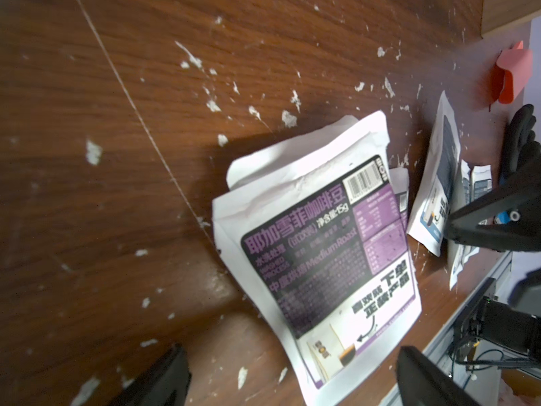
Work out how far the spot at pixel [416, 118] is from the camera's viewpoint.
Roughly 19 cm from the viewpoint.
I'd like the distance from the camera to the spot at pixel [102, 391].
Depth: 8 cm.
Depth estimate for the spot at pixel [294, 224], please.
It's about 10 cm away.
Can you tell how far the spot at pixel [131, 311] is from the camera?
The depth is 8 cm.
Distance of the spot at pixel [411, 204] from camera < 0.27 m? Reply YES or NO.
YES
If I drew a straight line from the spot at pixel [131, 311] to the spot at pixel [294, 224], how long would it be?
Straight line: 7 cm.
